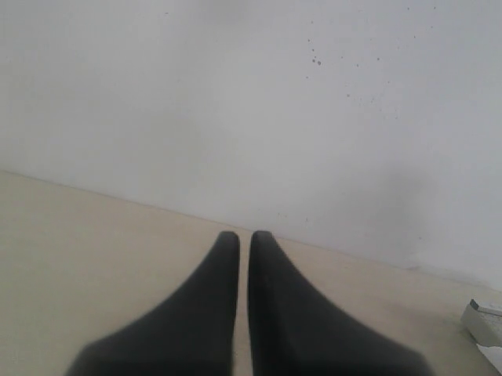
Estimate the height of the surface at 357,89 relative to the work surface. 29.6 centimeters
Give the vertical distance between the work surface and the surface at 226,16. 35.3 centimeters
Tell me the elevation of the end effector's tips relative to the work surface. 25.1 centimeters
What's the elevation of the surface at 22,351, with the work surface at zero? 0.0 centimeters
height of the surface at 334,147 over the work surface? 19.2 centimeters
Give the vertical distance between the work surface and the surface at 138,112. 16.8 centimeters
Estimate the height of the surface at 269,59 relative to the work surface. 30.7 centimeters
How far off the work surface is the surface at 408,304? 0.0 centimeters
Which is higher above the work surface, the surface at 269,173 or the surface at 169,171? the surface at 269,173
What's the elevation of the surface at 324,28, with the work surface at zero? 37.3 centimeters
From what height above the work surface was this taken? 31.3 centimeters
